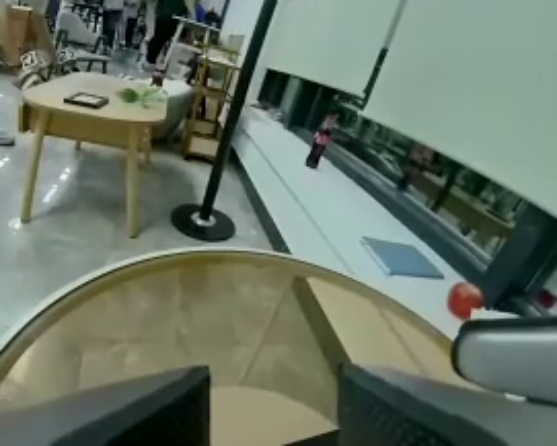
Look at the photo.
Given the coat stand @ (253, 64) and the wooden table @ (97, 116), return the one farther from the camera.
The coat stand, I'd say.

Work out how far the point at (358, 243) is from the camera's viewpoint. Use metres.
Looks like 0.825 metres.

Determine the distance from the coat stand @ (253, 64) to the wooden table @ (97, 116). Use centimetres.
About 59.2 centimetres, straight-line.

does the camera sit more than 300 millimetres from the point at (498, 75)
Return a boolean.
true

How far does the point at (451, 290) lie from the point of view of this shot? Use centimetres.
It's about 65.1 centimetres away.

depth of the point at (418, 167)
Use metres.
1.271 metres, roughly.

